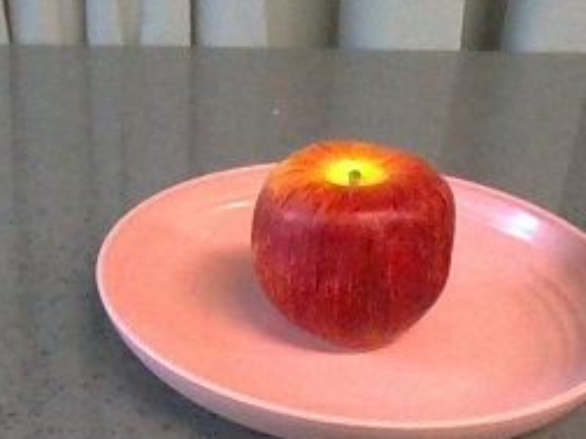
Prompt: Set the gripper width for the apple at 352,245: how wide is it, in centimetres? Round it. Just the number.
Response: 7

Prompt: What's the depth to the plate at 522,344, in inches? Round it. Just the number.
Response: 13

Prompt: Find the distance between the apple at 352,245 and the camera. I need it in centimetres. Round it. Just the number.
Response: 30

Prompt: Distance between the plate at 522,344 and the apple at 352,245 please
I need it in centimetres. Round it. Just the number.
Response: 9

